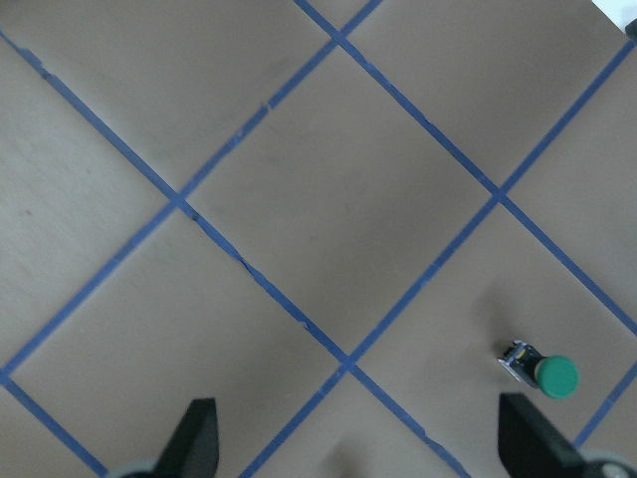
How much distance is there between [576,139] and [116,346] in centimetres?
52.6

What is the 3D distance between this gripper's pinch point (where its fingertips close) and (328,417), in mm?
333

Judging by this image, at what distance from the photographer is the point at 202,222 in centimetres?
46.8

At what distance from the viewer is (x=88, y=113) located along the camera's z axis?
464 millimetres

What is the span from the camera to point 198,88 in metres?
0.474

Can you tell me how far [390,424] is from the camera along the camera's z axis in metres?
0.474

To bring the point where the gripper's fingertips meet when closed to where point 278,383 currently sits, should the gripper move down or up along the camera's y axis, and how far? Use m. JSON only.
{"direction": "down", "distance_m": 0.087}

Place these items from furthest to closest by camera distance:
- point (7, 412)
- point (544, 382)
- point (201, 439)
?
point (7, 412), point (544, 382), point (201, 439)

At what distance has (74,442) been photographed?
17.63 inches

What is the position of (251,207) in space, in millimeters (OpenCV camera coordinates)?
(-70, -34, 473)

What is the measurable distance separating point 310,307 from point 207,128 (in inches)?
8.28

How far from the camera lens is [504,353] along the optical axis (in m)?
0.482

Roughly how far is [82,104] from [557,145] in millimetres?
499

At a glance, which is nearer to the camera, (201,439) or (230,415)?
(201,439)

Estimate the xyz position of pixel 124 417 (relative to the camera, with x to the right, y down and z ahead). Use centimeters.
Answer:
(-19.2, 17.4, 45.3)

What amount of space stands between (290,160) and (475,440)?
0.349m

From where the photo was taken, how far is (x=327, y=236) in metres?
0.477

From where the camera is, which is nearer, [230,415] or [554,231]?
[230,415]

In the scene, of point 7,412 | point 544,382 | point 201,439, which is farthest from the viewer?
point 7,412

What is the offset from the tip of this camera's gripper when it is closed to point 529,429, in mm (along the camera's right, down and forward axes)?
(43, -7, -38)

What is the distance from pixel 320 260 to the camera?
47.6cm

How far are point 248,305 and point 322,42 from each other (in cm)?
28.5

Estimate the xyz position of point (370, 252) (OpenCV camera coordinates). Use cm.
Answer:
(5.3, 1.2, 48.0)

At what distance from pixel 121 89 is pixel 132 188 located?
0.102 meters

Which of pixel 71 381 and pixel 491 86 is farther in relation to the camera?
pixel 491 86

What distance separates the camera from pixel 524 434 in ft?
0.415

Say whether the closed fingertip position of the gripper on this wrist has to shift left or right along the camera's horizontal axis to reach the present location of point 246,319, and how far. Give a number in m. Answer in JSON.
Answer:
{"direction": "left", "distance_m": 0.086}
